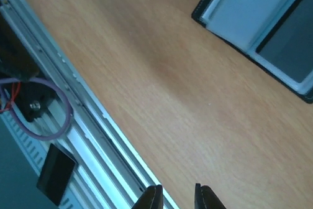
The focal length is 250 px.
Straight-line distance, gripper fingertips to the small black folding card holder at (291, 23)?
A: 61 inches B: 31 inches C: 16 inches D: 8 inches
D
